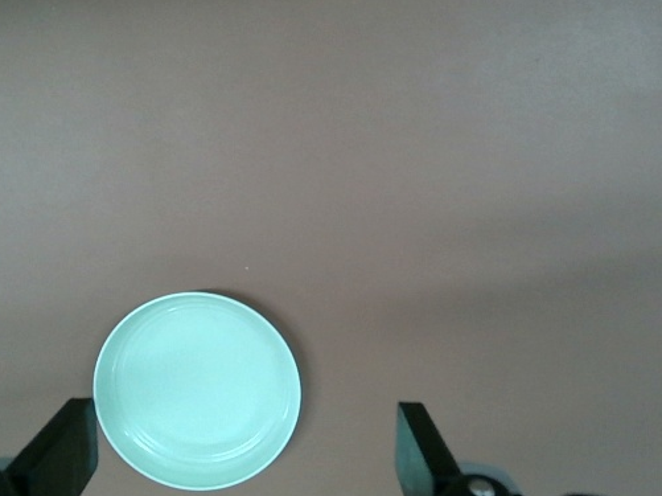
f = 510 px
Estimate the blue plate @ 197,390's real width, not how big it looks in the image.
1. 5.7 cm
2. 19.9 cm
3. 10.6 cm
2

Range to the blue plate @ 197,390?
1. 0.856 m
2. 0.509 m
2

